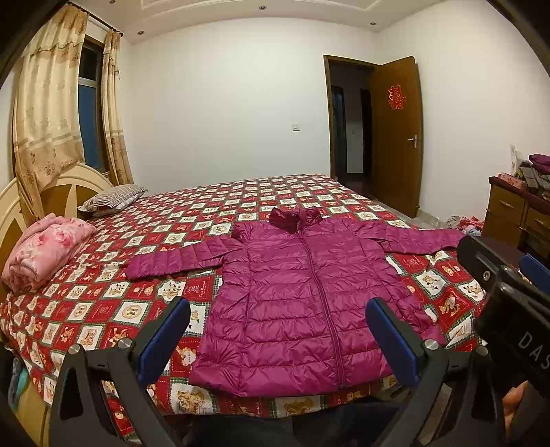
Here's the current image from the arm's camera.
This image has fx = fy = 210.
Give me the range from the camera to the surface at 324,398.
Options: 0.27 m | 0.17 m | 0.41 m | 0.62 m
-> 0.27 m
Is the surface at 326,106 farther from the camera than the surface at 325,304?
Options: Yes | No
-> Yes
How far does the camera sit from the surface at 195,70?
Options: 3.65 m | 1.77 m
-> 1.77 m
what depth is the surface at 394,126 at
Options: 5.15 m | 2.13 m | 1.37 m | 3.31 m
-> 2.13 m
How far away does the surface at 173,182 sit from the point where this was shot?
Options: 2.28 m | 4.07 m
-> 2.28 m
